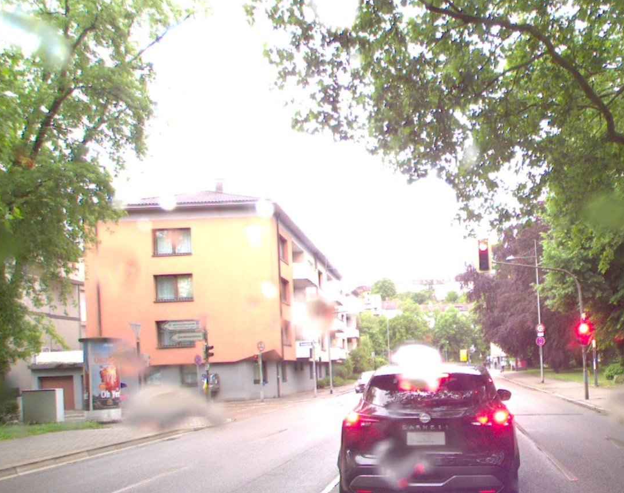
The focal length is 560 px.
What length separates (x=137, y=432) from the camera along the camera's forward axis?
16.3 meters

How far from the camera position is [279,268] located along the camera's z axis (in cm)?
3770

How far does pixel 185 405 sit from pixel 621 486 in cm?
3153

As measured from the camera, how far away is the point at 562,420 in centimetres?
1366

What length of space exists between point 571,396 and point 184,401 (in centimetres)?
2323

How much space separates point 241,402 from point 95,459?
2201cm

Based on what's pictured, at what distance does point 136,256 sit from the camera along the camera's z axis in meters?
37.6

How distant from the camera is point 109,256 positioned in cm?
3797

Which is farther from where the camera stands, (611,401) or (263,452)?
(611,401)

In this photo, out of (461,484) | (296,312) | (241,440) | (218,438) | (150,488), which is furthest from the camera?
(296,312)

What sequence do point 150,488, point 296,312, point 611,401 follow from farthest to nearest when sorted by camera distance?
point 296,312 → point 611,401 → point 150,488

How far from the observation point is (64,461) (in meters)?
12.4

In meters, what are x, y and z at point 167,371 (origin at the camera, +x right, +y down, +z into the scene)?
(-8.46, 7.61, 36.13)

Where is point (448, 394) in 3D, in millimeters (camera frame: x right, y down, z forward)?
(1260, 1340, 4974)

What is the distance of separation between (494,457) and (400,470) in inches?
34.8

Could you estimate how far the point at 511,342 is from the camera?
5590cm

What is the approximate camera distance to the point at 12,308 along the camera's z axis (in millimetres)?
19575

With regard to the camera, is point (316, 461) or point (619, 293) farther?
point (619, 293)

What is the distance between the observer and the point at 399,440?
4947 mm

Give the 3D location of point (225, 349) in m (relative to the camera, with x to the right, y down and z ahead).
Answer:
(-4.98, 6.26, 35.46)

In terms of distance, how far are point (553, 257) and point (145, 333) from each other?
24751 mm

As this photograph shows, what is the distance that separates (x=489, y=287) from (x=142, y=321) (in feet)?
124

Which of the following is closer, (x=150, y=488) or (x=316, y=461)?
(x=150, y=488)
